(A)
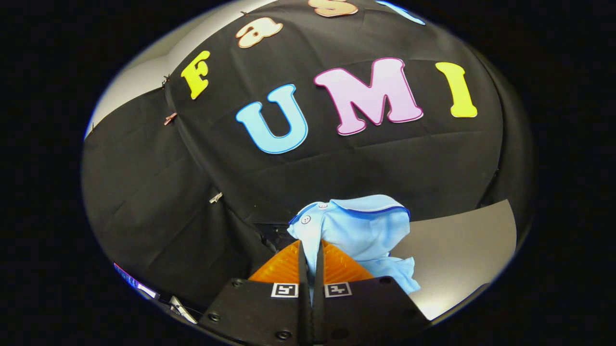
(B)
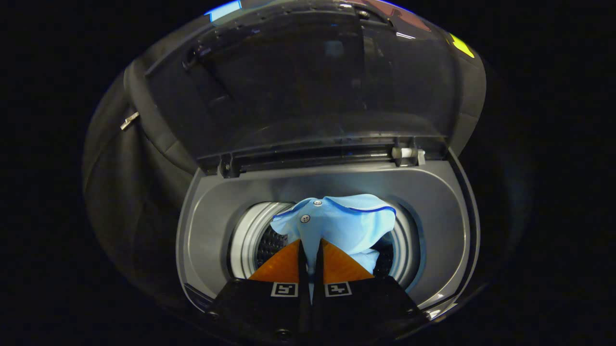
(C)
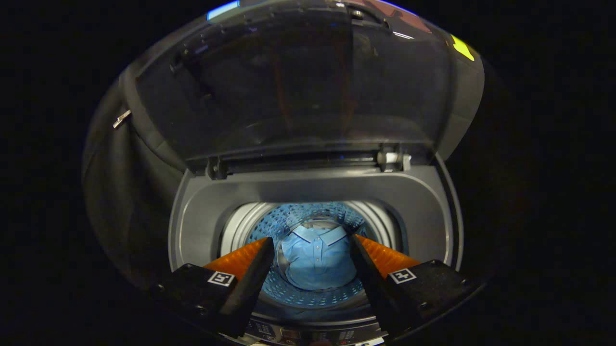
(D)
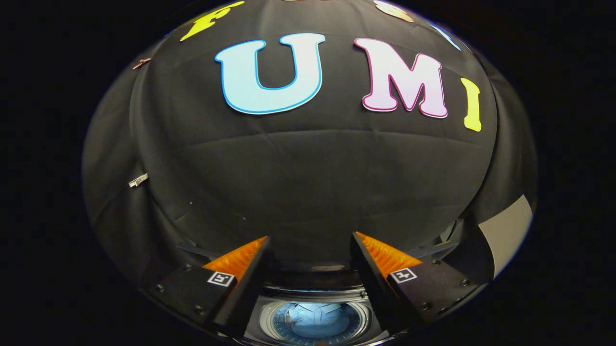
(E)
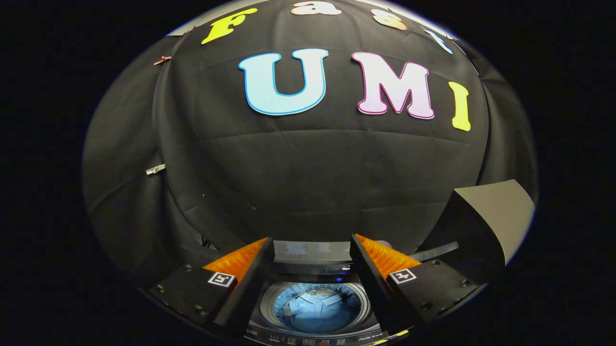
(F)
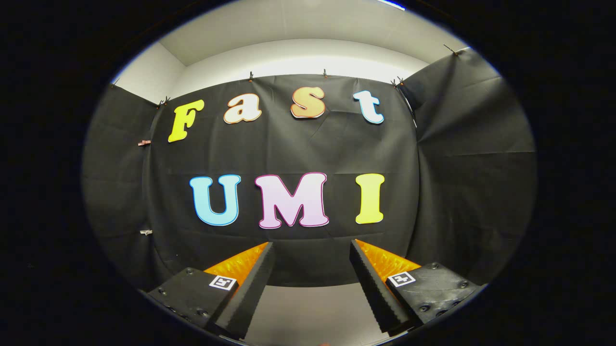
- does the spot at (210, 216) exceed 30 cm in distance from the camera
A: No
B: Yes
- B
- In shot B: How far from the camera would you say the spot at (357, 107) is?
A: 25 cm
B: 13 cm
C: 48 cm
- B
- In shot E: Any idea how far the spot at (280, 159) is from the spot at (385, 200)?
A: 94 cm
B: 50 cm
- B
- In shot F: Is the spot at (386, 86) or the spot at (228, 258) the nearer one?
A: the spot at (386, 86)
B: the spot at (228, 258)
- B
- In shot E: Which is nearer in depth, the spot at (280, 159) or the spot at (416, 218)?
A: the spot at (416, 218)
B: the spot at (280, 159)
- B
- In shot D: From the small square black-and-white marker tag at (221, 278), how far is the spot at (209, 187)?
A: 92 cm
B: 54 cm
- B
